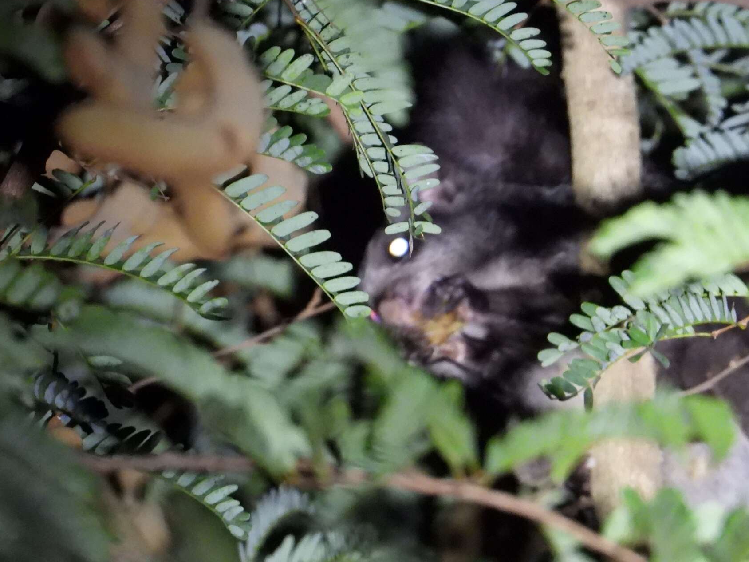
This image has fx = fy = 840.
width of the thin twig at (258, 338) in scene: 4 millimetres
